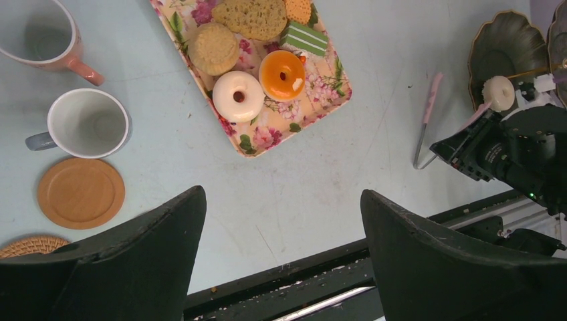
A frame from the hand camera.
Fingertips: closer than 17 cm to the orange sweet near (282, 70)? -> no
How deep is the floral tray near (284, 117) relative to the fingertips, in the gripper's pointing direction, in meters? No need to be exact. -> 0.25 m
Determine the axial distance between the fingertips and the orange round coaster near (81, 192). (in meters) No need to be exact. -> 0.11 m
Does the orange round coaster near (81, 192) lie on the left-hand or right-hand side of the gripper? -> left
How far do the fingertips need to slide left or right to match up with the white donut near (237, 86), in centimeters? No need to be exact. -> 6 cm left
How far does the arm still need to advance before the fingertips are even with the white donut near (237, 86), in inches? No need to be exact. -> 9 in
